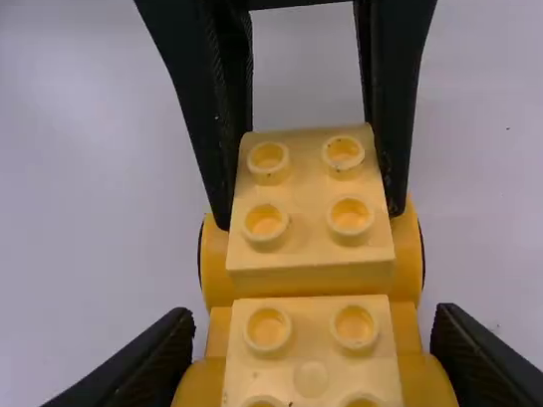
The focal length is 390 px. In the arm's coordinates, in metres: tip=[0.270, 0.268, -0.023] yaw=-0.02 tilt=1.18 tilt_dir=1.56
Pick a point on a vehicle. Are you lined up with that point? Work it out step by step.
Vehicle: at (311, 348)
Going straight down, the gripper lands at: (317, 328)
Offset right in the image ≈ -0.001 m
Offset up in the image ≈ -0.013 m
Image right, in the arm's axes = (cos(yaw), sin(yaw)) = (cos(-0.02), sin(-0.02)) = (1.000, -0.020)
Image up, in the arm's axes = (-sin(yaw), cos(yaw)) = (0.020, 1.000)
Move = offset right × image right + offset up × image up = -0.001 × (1.000, -0.020) + (-0.013) × (0.020, 1.000) = (-0.001, -0.013) m
New position = tip + move = (0.270, 0.268) + (-0.001, -0.013) = (0.269, 0.255) m
Length of the move = √((-0.001)² + (-0.013)²) = 0.013 m
Lined up (within 0.02 m)? 0.013 < 0.02, so yes
